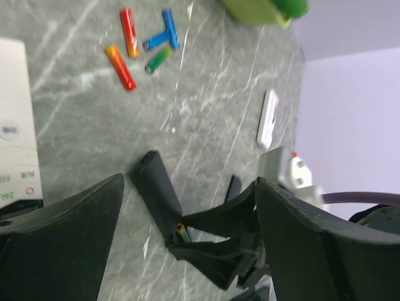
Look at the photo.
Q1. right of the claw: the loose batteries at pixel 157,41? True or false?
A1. false

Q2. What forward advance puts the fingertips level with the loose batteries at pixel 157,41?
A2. 17.8 centimeters

